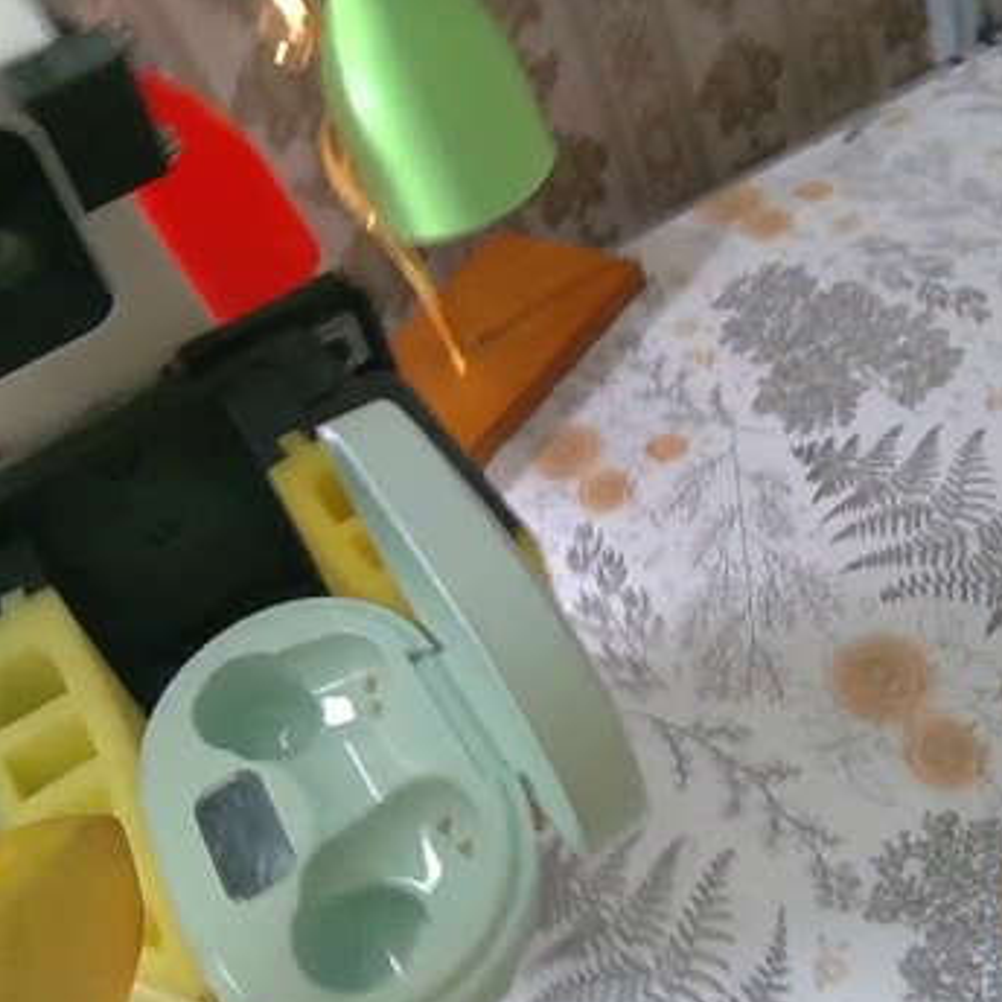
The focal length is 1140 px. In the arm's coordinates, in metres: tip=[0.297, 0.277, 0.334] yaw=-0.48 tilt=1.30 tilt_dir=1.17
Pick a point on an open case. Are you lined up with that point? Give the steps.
Open case: at (362, 854)
Where the gripper would land if it went straight down: below the picture
Gap right in the picture ≈ -0.033 m
Gap up in the picture ≈ 0.019 m
Picture right, in the arm's axes = (cos(yaw), sin(yaw)) = (cos(-0.48), sin(-0.48)) = (0.887, -0.462)
Picture up, in the arm's axes = (-sin(yaw), cos(yaw)) = (0.462, 0.887)
Move = gap right · picture right + gap up · picture up = -0.033 · (0.887, -0.462) + 0.019 · (0.462, 0.887) = (-0.020, 0.032) m
Goal = tip + move = (0.297, 0.277) + (-0.020, 0.032) = (0.277, 0.309) m
Distance to move = √((-0.020)² + 0.032²) = 0.038 m
Lined up (within 0.02 m)? 0.038 ≥ 0.02, so no
